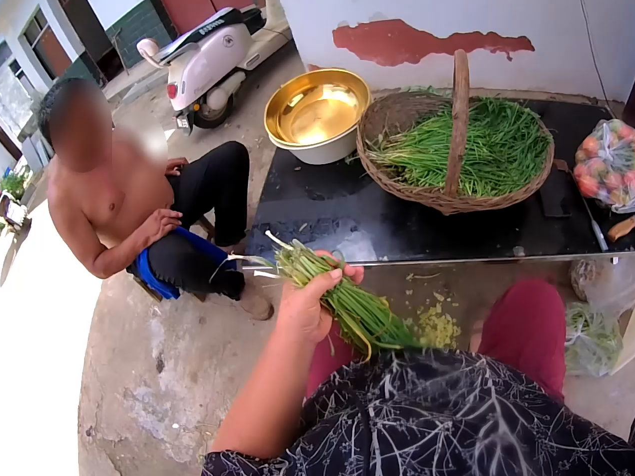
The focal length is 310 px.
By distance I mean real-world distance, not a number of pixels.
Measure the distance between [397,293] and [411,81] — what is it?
124.2 centimetres

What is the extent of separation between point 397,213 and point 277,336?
0.468 m

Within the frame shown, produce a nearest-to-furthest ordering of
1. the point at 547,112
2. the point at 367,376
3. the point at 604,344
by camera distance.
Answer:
the point at 367,376
the point at 604,344
the point at 547,112

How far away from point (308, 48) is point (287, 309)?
1608 millimetres

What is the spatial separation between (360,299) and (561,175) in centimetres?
65.9

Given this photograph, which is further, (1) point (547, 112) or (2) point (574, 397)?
(1) point (547, 112)

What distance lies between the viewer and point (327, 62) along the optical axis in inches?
60.70

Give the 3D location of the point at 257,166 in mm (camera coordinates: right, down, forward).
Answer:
(-368, -423, 1779)

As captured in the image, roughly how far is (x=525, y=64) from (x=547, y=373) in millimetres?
1670

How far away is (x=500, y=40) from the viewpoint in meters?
1.180

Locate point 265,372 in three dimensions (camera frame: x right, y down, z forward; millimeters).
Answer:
(-69, 160, 346)

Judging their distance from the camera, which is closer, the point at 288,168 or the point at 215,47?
the point at 288,168

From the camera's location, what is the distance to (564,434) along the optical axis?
5.99 inches

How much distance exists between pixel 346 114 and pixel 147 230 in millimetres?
700

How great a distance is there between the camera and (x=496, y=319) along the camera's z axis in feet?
1.763

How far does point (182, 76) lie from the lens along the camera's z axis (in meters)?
1.662

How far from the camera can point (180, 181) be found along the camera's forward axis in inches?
46.15

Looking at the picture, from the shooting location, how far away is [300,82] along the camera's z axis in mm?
812

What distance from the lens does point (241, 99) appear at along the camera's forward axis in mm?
2074

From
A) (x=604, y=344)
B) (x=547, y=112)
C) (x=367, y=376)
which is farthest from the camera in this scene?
(x=547, y=112)

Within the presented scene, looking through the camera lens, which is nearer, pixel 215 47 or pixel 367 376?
pixel 367 376

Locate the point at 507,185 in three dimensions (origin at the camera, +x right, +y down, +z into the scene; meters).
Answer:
(0.422, -0.127, 0.594)

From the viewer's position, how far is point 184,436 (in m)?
1.077
